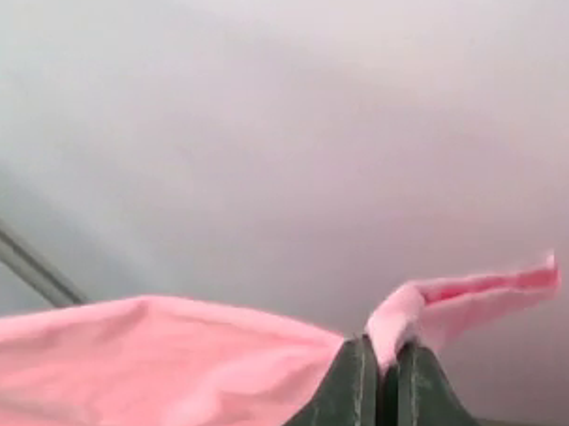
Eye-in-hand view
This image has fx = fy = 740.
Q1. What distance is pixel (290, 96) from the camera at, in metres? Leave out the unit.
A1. 0.50

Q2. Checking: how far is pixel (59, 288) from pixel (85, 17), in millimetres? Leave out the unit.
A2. 485

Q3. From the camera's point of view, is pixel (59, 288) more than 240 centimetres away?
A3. No

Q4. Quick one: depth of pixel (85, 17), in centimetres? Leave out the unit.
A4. 55

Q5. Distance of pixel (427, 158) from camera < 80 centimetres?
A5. Yes

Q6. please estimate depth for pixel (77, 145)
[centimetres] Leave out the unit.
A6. 69

